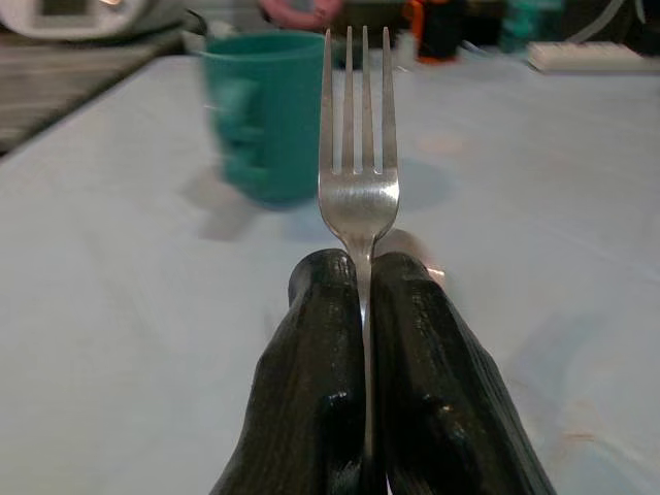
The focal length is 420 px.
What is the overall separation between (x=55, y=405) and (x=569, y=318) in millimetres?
210

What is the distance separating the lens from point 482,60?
52.4 centimetres

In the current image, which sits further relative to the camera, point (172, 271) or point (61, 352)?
point (172, 271)

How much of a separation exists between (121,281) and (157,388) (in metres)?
0.073

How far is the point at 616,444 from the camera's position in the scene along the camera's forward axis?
13.8cm

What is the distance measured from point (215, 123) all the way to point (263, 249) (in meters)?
0.075

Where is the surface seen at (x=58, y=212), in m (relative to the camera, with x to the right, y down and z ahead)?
(-0.173, -0.018, 0.263)

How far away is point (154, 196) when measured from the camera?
274mm

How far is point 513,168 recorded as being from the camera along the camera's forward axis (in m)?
0.293

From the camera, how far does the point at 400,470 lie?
0.063 m

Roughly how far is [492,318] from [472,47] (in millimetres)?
511

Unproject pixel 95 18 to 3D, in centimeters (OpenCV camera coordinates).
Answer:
(-39.1, -36.6, 68.6)

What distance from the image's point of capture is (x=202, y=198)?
0.270 metres

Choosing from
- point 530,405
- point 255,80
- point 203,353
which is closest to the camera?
point 530,405

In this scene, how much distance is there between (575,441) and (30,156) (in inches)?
16.00

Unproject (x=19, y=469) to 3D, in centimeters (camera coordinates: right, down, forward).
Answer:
(-10.2, 7.4, 13.7)

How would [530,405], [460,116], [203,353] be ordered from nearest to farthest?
[530,405]
[203,353]
[460,116]

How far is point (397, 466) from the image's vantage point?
0.064 metres

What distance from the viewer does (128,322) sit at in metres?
0.187

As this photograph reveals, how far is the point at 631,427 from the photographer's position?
0.467 feet

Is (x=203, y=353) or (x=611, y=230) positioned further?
(x=611, y=230)

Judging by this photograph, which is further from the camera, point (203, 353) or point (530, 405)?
point (203, 353)

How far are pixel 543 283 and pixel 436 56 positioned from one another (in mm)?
438
